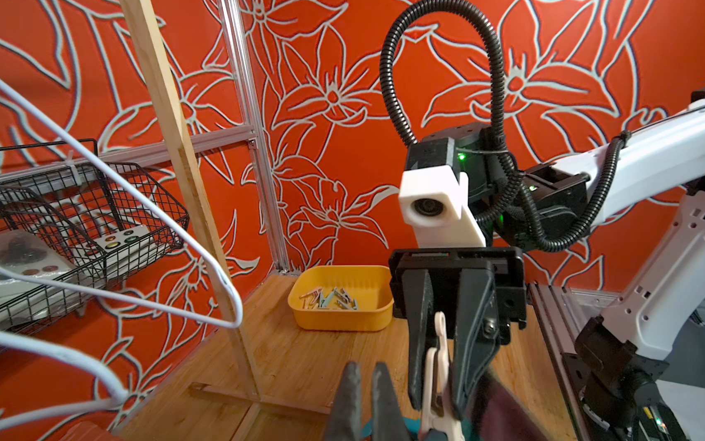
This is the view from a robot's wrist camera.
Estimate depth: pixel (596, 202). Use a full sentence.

From where the picture was taken, pixel (596, 202) is about 23.8 cm away.

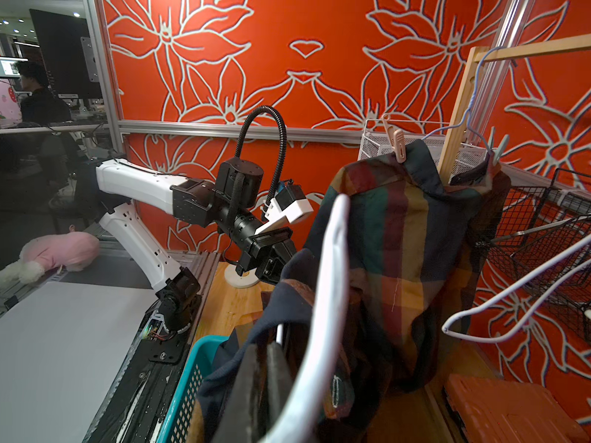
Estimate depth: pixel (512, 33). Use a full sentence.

From where the picture was taken, pixel (512, 33) is about 65.2 cm away.

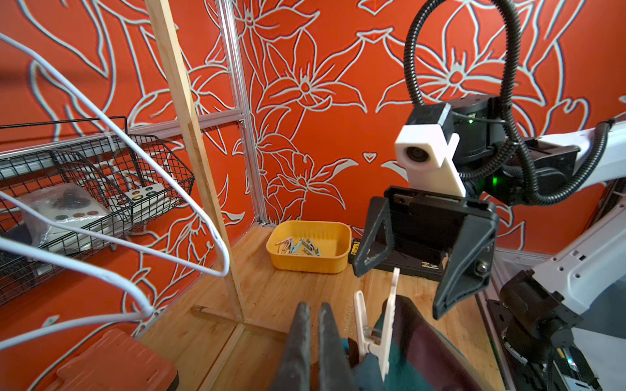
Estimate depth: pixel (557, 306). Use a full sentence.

From where the picture was taken, pixel (557, 306) is about 32.9 cm away.

